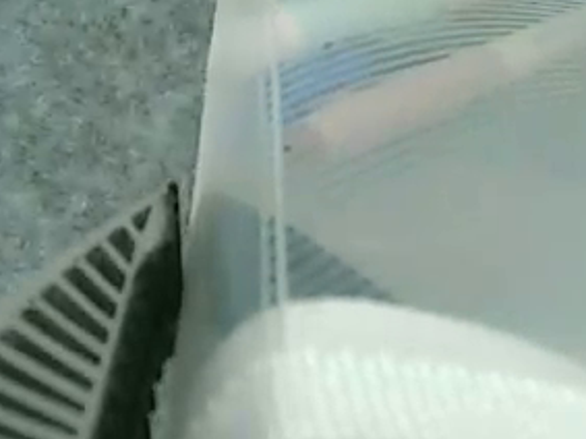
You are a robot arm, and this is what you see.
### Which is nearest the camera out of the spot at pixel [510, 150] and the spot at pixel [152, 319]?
the spot at pixel [152, 319]

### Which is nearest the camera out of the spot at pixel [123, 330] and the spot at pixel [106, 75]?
the spot at pixel [123, 330]

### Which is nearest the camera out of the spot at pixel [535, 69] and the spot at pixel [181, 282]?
the spot at pixel [181, 282]

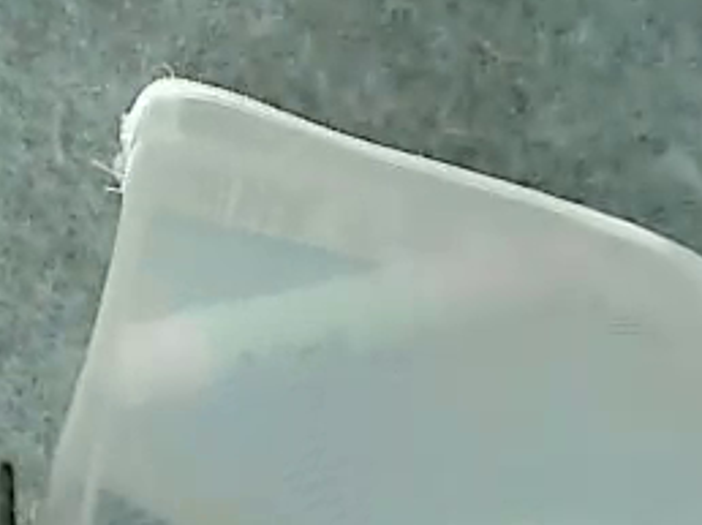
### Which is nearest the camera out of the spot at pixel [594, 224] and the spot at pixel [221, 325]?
the spot at pixel [221, 325]

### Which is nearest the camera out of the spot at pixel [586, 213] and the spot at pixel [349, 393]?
the spot at pixel [349, 393]

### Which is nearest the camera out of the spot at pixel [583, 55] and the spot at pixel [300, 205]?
the spot at pixel [300, 205]

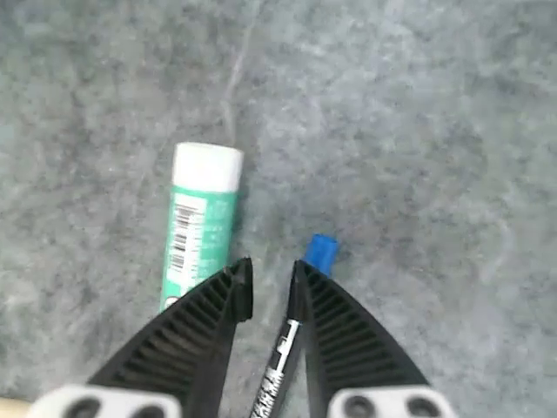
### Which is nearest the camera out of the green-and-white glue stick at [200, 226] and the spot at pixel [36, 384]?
the green-and-white glue stick at [200, 226]

